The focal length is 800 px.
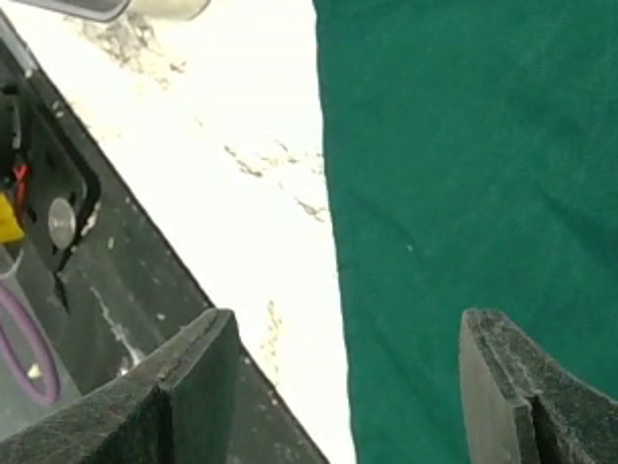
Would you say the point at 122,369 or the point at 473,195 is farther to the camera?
the point at 122,369

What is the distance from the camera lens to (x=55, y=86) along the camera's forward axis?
19.81 inches

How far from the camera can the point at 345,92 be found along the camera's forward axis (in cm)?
31.6

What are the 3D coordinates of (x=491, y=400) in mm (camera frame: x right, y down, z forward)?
(25, 23, 108)

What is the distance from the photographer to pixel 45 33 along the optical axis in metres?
0.50

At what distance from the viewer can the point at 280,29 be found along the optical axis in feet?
1.15

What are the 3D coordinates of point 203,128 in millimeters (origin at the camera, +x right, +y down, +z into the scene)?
(-50, -50, 393)

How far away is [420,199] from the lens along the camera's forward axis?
0.958 feet

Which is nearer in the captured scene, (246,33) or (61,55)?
(246,33)

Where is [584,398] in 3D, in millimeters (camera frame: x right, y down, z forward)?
(34, 20, 95)

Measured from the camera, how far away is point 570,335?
0.823 ft

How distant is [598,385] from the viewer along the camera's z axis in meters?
0.24

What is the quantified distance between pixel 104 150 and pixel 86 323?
10.2 centimetres

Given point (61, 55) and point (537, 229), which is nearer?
point (537, 229)

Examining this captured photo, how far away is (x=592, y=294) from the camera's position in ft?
0.80

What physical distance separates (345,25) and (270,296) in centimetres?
12.5

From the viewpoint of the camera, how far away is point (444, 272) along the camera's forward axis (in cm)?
28.6

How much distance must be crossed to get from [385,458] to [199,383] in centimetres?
21.0

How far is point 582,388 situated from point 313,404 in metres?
0.26

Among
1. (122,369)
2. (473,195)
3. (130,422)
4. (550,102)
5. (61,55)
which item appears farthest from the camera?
(61,55)

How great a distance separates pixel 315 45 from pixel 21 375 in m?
0.33

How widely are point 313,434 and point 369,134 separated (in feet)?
0.44

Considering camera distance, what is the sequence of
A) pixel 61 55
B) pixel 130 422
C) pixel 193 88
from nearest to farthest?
pixel 130 422 → pixel 193 88 → pixel 61 55
